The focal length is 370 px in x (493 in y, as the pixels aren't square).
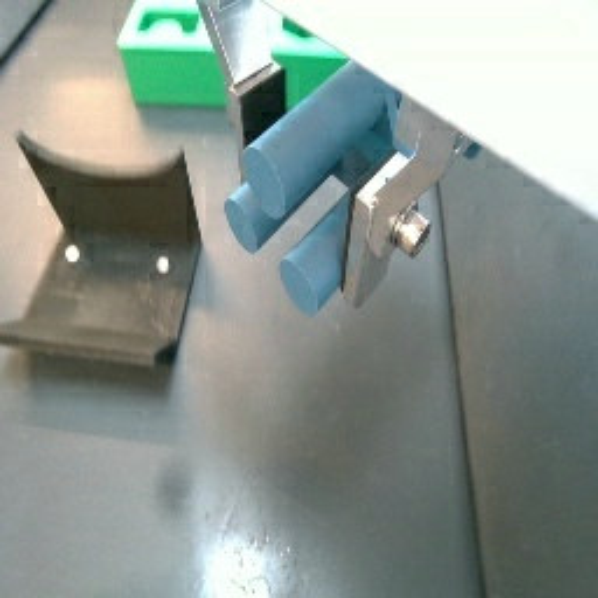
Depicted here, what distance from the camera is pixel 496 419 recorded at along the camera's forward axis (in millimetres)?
227

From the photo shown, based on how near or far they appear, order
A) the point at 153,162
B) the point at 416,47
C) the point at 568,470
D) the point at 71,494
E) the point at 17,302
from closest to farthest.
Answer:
the point at 416,47 < the point at 568,470 < the point at 71,494 < the point at 17,302 < the point at 153,162

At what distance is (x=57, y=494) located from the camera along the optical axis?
0.226 m

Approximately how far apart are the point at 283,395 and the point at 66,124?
0.324m

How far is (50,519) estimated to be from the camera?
22.0 cm

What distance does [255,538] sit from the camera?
21.7cm

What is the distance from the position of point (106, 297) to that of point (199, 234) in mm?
81

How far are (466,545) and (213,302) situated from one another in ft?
0.693

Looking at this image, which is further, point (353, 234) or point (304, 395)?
point (304, 395)

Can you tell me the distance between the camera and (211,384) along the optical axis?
0.259m

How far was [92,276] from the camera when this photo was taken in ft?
0.947

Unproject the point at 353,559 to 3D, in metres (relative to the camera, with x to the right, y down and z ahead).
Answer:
(0.036, 0.115, 0.213)

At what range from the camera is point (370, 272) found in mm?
121

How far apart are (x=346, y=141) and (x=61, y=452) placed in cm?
23.4

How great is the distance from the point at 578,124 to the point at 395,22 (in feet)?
0.105

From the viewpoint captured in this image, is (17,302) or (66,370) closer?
(66,370)

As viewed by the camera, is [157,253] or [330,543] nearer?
[330,543]

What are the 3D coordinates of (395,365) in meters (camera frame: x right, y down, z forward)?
(0.076, 0.037, 0.267)

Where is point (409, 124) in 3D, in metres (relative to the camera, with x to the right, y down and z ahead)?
(0.030, -0.034, 0.094)

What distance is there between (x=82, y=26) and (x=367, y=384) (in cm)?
49.1

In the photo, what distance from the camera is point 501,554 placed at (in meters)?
0.201

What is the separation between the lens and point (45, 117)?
0.385 m

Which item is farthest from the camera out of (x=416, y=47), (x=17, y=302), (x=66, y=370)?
(x=17, y=302)
